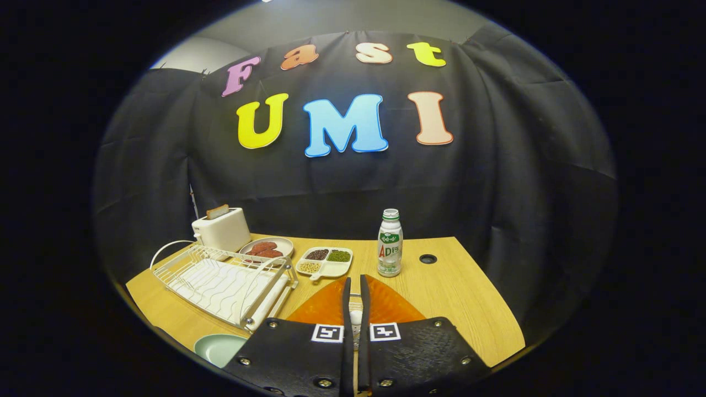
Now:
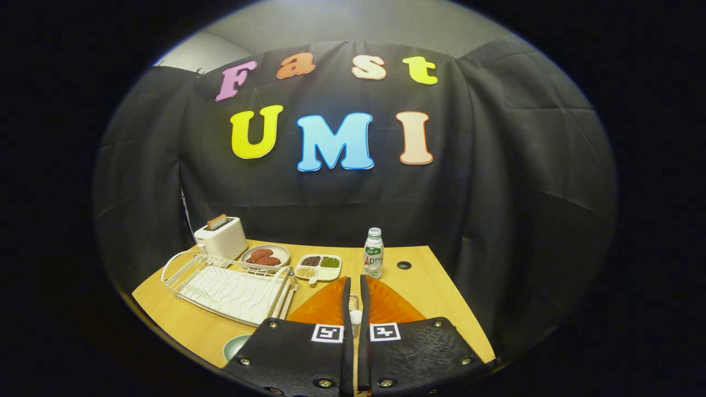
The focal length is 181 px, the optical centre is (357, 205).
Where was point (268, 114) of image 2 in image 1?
[273, 103]
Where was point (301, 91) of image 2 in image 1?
[306, 78]
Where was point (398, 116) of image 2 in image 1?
[410, 96]
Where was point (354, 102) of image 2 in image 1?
[361, 85]
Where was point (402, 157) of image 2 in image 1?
[419, 138]
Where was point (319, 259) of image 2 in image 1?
[326, 252]
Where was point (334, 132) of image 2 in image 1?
[343, 115]
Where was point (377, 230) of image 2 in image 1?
[394, 211]
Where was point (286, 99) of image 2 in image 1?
[291, 87]
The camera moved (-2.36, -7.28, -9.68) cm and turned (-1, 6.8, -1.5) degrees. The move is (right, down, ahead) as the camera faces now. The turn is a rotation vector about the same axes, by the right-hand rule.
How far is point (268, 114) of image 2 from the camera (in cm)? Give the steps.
Match in image 1: (273, 103)
Lens distortion: too large to triangulate
Depth by eye ≈ 70.0 cm
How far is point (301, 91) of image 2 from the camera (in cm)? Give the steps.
Match in image 1: (306, 78)
Lens distortion: too large to triangulate
Depth by eye ≈ 67.7 cm
